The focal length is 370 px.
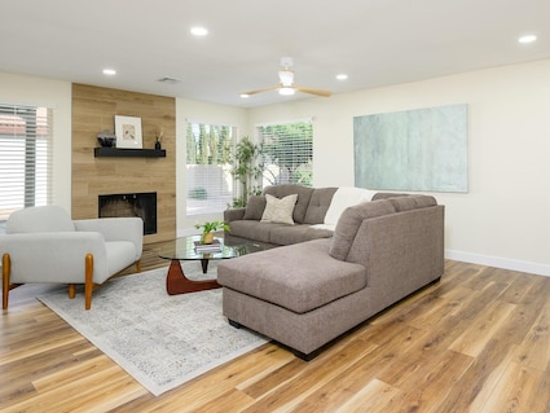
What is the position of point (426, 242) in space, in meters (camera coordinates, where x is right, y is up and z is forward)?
(1.48, -0.35, 3.53)

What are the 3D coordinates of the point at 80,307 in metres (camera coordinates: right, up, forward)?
(-1.68, -0.87, 3.40)

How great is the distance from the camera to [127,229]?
427 cm

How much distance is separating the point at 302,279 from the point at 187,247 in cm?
184

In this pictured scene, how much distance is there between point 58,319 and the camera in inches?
126

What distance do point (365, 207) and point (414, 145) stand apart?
265 centimetres

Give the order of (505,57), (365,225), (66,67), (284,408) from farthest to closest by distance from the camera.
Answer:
(66,67)
(505,57)
(365,225)
(284,408)

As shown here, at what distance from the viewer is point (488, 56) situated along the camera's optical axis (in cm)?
383

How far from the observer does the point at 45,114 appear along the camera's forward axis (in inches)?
204

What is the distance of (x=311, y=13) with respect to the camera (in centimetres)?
284

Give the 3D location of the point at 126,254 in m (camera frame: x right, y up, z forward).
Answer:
(-1.49, -0.47, 3.89)

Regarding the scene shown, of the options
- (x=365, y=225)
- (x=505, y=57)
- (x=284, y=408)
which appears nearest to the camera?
(x=284, y=408)

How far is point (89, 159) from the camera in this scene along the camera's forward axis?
5554mm

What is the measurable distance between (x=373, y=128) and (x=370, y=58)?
5.30ft

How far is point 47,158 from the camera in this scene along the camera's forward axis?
5.23 meters

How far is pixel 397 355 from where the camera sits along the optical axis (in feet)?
8.03

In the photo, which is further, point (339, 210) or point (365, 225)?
point (339, 210)

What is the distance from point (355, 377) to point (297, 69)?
140 inches

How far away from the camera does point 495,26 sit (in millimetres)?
2994

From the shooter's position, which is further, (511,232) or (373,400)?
(511,232)

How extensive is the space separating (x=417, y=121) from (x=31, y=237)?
4.64m

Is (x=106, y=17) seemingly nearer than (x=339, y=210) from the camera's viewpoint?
Yes

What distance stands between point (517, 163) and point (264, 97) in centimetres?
397
